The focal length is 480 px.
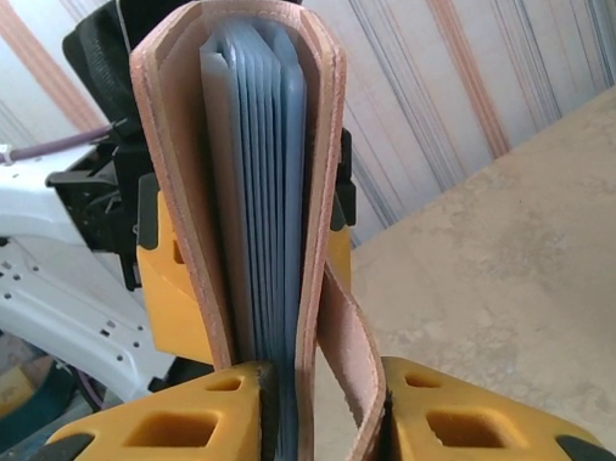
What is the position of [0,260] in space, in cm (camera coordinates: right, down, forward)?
(-26.8, 2.6, 42.4)

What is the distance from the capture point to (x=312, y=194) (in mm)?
74

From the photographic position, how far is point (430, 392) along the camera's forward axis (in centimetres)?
7.6

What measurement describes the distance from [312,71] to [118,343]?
0.43 m

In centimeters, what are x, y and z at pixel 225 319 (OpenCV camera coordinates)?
(-1.5, 1.6, 8.9)

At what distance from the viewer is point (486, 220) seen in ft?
2.08

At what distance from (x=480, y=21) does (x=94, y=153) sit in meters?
0.62

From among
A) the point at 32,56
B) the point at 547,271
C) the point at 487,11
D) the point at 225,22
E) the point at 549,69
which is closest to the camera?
the point at 225,22

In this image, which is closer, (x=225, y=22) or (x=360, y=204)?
(x=225, y=22)

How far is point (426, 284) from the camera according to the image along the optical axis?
59.9cm

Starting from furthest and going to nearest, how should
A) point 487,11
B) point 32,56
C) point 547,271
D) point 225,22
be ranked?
1. point 487,11
2. point 32,56
3. point 547,271
4. point 225,22

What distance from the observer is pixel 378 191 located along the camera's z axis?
78.9cm

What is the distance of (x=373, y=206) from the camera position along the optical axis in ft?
2.62

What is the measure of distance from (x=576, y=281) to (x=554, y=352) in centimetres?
8.9

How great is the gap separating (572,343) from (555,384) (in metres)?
0.04

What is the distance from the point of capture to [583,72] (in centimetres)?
76.2

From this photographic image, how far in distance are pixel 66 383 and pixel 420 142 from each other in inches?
28.11

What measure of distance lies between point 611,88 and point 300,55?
2.729 feet

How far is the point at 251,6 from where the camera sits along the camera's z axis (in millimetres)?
82

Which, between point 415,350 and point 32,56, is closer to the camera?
point 415,350

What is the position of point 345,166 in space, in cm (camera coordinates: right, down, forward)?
(1.6, -2.9, 21.1)

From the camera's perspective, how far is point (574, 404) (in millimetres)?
391
